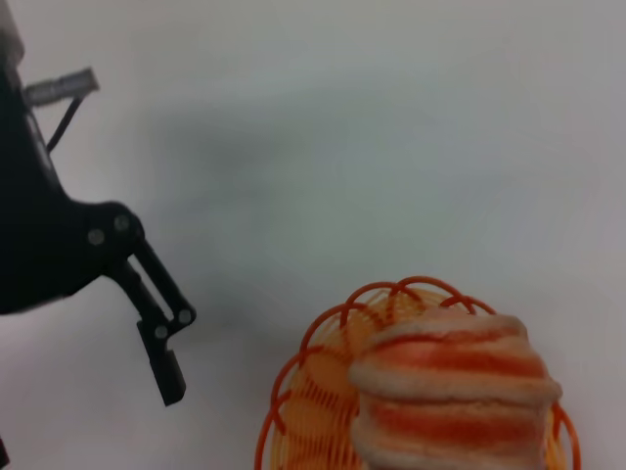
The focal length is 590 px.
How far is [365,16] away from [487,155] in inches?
5.59

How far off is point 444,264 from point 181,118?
0.20 metres

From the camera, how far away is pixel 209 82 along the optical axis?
410mm

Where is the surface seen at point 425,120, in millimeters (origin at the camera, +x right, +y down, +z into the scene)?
(69, -75, 385)

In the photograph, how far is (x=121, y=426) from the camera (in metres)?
0.31

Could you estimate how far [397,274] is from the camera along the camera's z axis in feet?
1.11

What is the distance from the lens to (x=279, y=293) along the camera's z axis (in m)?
0.34

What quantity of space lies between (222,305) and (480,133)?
19.3 cm

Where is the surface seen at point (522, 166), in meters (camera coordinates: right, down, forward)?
(0.124, -0.043, 0.365)

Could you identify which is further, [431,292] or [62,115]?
[62,115]

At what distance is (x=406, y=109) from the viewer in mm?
390

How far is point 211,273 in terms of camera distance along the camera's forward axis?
34.5cm

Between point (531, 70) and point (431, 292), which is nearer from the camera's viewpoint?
point (431, 292)

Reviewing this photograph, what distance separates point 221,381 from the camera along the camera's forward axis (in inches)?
12.47

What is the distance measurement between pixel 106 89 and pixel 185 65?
0.06 meters

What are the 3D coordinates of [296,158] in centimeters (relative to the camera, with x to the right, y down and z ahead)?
(-1.5, -5.0, 37.8)

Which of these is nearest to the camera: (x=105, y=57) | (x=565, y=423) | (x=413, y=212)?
(x=565, y=423)

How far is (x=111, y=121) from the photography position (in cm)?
39.9

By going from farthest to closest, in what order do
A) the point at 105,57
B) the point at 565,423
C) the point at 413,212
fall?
the point at 105,57 → the point at 413,212 → the point at 565,423

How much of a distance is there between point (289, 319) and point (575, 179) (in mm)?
191

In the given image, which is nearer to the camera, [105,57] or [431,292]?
[431,292]

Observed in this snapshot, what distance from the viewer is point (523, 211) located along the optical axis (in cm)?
35.1

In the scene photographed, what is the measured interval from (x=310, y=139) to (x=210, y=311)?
0.13 metres
